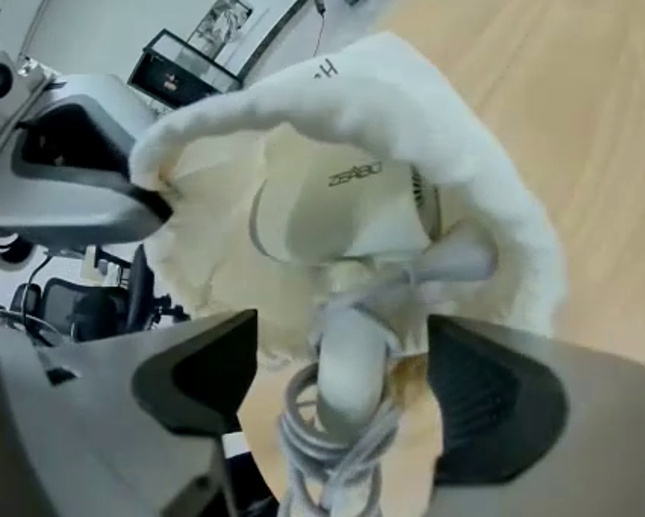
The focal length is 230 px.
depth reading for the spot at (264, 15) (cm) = 157
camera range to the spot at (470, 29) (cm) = 11
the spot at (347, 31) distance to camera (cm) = 95
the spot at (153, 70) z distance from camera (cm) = 146
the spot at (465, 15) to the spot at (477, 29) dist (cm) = 3
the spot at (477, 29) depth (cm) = 11
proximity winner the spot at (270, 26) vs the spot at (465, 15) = spot at (465, 15)
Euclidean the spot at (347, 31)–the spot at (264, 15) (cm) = 156
